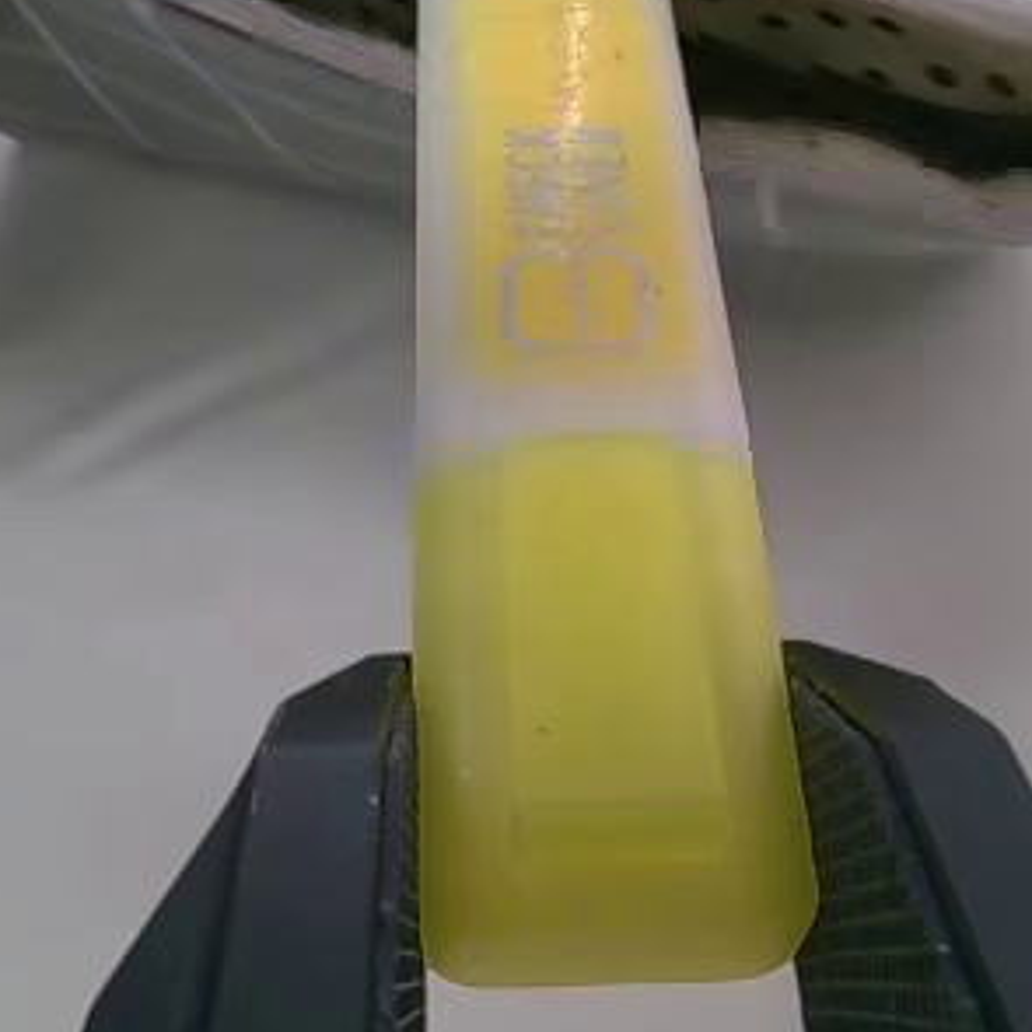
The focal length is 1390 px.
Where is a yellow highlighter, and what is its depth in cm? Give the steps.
Location: (568, 481)
Opposite edges: (419, 450), (748, 438)
Size in pixels = sqrt((748 - 419)**2 + (450 - 438)**2) = 329 px
Actual size ~ 2.4 cm
Depth = focal length * actual size / size in pixels = 1390 * 2.4 / 329 = 10.1 cm
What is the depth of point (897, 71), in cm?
17.2
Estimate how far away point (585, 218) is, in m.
0.113
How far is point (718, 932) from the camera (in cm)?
8.2
